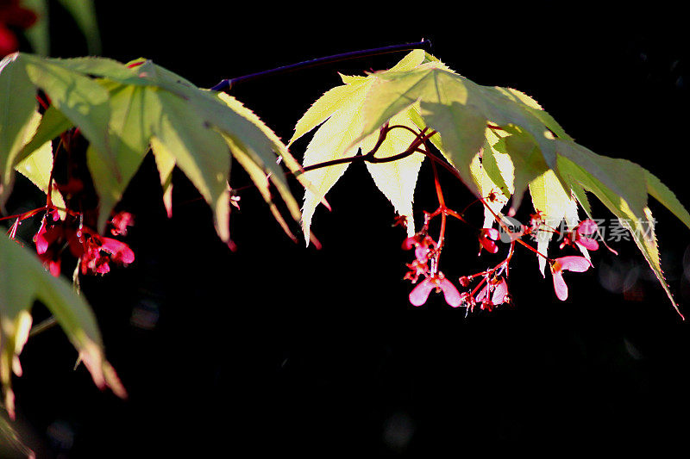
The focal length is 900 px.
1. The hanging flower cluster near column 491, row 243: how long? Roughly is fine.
61 mm
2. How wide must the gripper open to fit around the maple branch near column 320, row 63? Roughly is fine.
2 mm
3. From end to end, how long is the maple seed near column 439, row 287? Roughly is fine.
16 mm
